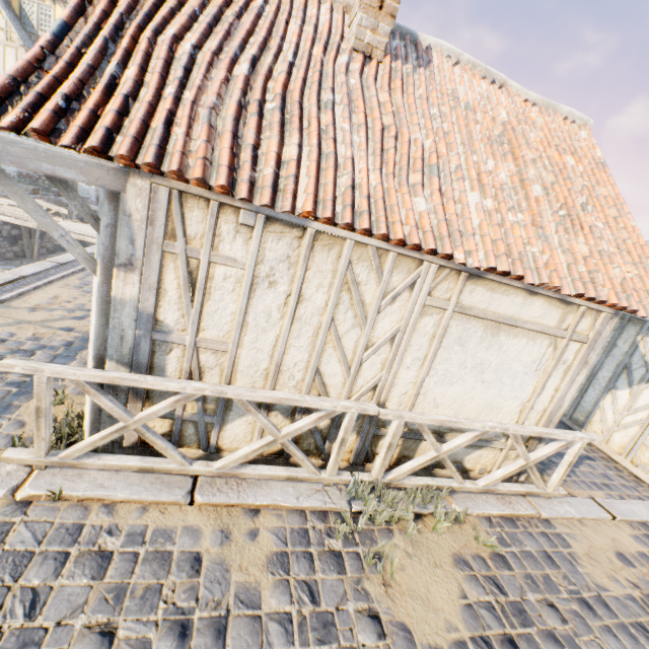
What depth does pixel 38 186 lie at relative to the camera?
19969 millimetres

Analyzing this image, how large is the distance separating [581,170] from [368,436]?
18.0 feet

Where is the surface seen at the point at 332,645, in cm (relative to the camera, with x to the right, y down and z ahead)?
(6, 245, 248)

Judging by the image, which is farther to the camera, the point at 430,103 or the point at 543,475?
the point at 543,475

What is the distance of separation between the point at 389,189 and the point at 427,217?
496 mm

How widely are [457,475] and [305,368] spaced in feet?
8.34

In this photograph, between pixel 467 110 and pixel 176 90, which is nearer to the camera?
pixel 176 90

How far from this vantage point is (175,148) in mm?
2682

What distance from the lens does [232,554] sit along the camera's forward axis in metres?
2.90

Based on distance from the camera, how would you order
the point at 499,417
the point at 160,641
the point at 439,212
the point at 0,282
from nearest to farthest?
the point at 160,641
the point at 439,212
the point at 499,417
the point at 0,282

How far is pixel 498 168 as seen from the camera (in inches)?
175

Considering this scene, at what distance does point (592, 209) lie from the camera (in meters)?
4.82

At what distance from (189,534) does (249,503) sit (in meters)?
0.62

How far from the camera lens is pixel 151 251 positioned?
9.43 feet

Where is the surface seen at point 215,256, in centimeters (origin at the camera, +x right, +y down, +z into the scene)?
(-101, -63, 300)

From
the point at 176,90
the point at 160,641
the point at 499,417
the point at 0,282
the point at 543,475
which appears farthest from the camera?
the point at 0,282

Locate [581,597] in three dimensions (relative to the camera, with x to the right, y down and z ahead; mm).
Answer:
(2754, 2928, 3477)

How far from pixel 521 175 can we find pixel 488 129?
918 millimetres

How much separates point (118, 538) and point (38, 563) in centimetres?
51

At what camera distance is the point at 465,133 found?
4.43 metres

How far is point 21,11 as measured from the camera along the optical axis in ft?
57.3

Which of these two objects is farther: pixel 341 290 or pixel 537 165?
pixel 537 165

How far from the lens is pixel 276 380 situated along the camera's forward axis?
141 inches
